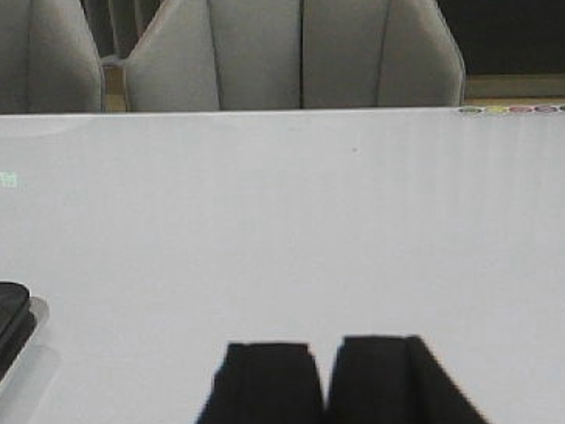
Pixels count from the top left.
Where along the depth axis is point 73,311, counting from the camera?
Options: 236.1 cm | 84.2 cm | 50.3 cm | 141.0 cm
50.3 cm
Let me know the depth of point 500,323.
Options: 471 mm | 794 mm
471 mm
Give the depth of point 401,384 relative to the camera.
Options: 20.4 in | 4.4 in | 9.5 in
4.4 in
